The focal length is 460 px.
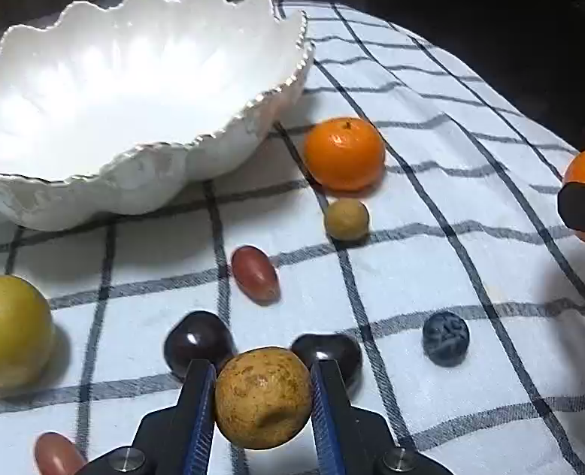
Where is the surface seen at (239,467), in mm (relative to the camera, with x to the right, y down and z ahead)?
(-19, 84, 153)

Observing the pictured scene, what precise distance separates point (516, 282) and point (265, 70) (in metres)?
0.216

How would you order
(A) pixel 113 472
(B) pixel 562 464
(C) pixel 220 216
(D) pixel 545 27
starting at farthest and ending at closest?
(D) pixel 545 27, (C) pixel 220 216, (B) pixel 562 464, (A) pixel 113 472

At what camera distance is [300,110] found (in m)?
0.324

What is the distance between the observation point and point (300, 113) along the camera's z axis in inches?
12.67

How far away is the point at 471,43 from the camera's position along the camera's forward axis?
0.659 meters

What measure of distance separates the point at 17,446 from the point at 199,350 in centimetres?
9.0

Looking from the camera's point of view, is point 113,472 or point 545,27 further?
point 545,27

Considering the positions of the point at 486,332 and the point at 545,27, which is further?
the point at 545,27

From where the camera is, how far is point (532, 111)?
1.933 ft

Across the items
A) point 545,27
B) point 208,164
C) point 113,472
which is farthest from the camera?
point 545,27

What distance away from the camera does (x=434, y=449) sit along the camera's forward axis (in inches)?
6.17

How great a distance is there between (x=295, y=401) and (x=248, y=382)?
1.2 centimetres

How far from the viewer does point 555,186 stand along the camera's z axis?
10.12 inches

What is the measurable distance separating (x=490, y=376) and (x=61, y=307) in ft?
0.660

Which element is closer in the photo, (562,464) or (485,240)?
(562,464)

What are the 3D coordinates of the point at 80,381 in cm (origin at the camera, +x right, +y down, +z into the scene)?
(-9.0, 6.1, 17.6)

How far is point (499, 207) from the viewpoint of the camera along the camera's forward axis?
24.8 cm

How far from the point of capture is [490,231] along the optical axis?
235 millimetres

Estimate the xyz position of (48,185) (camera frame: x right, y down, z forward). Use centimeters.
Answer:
(-10.2, -2.3, 17.4)

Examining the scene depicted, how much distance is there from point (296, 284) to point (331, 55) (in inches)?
9.98

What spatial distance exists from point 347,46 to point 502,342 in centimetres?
30.9

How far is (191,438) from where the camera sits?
79mm
